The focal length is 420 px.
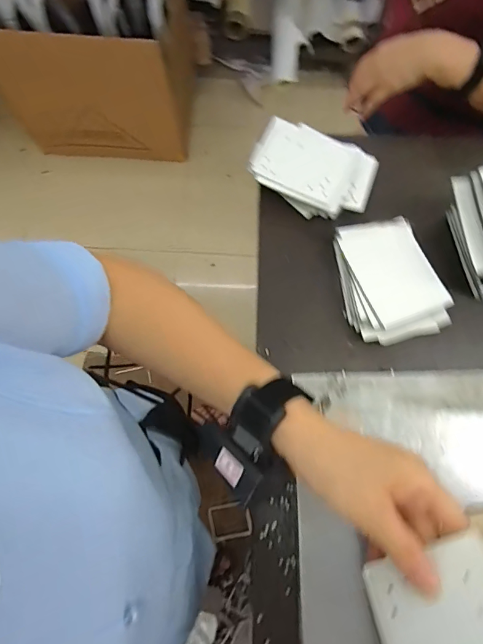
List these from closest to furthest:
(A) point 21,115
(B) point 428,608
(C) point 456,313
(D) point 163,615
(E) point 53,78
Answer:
(B) point 428,608
(D) point 163,615
(C) point 456,313
(E) point 53,78
(A) point 21,115

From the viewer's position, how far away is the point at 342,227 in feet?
1.567

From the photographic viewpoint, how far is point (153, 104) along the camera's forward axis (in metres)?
1.358

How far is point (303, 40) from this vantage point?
155.0 centimetres

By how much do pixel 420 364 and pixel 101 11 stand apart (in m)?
1.432

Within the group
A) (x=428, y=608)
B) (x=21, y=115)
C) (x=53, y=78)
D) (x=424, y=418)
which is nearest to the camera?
(x=428, y=608)

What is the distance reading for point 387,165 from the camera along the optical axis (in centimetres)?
49.8

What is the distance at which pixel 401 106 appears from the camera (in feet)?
2.680

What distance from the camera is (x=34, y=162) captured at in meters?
1.655

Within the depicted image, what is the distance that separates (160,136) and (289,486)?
1.407 m

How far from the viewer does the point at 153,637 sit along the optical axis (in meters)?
0.300

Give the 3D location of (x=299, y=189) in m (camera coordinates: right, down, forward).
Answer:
(0.068, -0.158, 0.485)

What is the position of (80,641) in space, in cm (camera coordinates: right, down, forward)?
(-8.6, 16.8, 24.3)

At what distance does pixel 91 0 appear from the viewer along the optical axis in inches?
48.48

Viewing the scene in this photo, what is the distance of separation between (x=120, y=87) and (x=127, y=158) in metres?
0.343

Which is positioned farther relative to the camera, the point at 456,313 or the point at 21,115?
the point at 21,115

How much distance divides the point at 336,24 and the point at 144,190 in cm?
96.4

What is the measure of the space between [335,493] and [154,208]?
5.374 ft

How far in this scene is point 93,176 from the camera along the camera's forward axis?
166.7 centimetres

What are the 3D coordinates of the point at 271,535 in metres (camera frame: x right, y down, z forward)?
(0.029, 0.198, 0.417)

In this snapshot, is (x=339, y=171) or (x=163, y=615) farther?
(x=339, y=171)

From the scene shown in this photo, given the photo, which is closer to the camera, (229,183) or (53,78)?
(53,78)

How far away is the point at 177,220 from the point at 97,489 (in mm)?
1589
